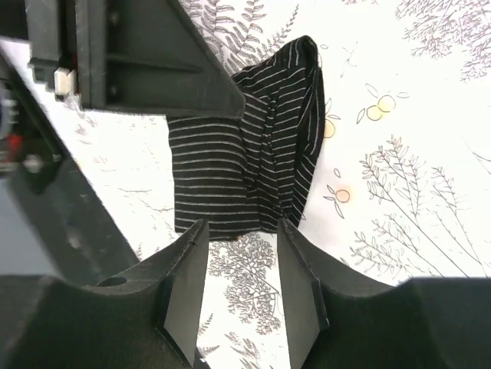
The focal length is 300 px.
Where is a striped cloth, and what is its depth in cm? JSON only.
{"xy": [242, 172], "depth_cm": 18.3}
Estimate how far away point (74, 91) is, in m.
0.12
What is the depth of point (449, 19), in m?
0.15
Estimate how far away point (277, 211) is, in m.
0.19
